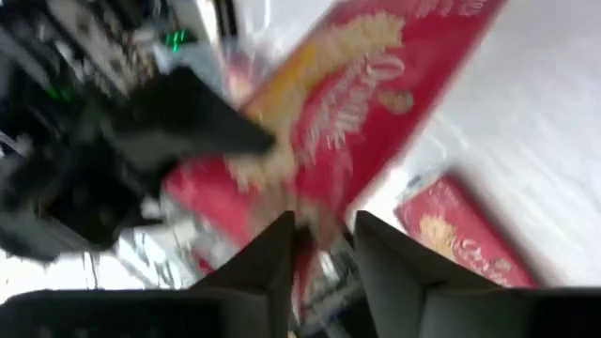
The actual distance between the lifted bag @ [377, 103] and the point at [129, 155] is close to 12 centimeters.
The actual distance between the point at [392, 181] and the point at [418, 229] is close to 6 centimeters.
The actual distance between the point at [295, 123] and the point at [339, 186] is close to 4 centimeters.
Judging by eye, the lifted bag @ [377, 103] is 13 centimeters from the camera.
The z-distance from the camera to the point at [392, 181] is 33 centimeters.
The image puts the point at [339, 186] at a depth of 12 centimeters.
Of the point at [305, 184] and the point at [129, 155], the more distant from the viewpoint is the point at [129, 155].
